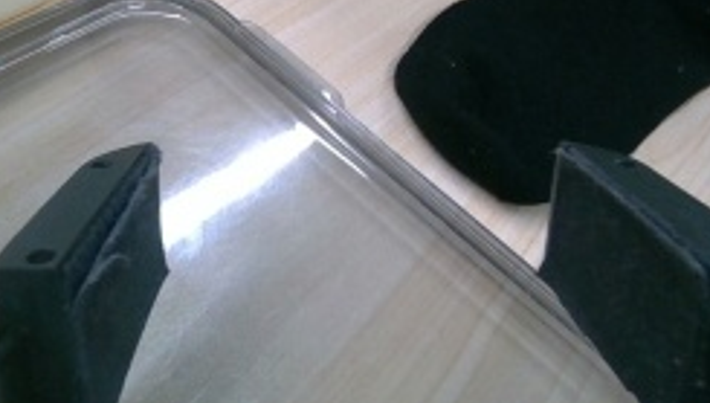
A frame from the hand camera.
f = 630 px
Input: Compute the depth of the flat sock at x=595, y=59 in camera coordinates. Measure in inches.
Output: 9.5 inches
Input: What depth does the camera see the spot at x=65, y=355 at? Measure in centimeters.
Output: 6.6 centimeters
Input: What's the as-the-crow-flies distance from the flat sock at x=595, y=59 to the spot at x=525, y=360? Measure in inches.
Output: 5.0 inches
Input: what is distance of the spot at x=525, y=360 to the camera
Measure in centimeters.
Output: 17.0 centimeters
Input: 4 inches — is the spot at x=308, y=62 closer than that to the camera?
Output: no
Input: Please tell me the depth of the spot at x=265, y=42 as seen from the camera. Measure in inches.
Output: 7.7 inches
